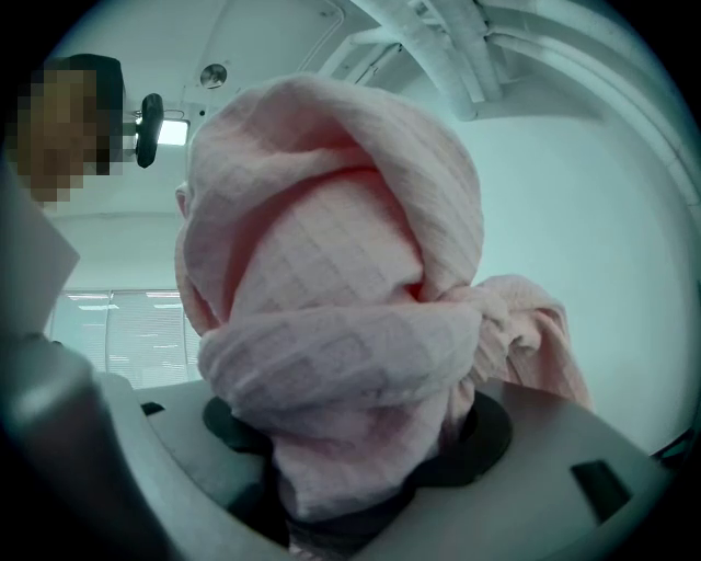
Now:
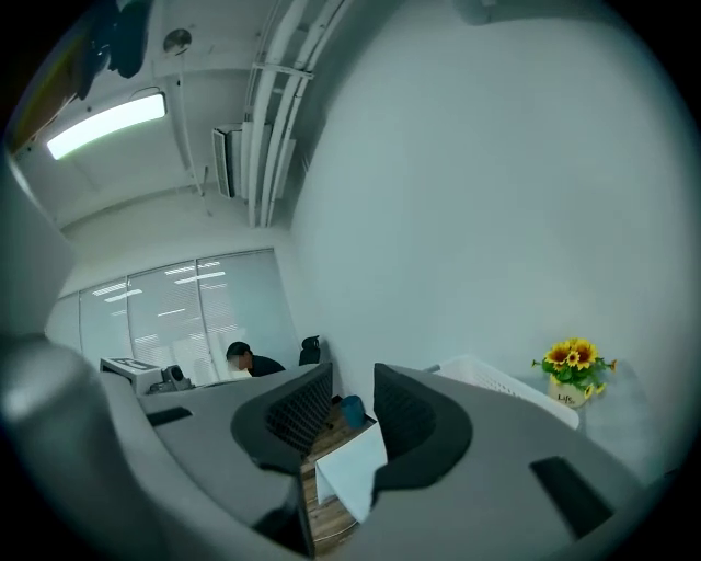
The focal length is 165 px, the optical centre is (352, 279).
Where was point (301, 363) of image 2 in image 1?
hidden
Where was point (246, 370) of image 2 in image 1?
hidden
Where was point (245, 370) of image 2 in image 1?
hidden
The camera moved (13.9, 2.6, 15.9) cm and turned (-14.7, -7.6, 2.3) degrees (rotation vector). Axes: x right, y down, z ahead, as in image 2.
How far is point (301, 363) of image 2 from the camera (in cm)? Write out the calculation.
Same point in image 1: hidden, so can't triangulate
Estimated depth: about 178.2 cm
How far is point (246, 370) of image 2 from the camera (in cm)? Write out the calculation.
Same point in image 1: hidden, so can't triangulate
Estimated depth: about 136.8 cm
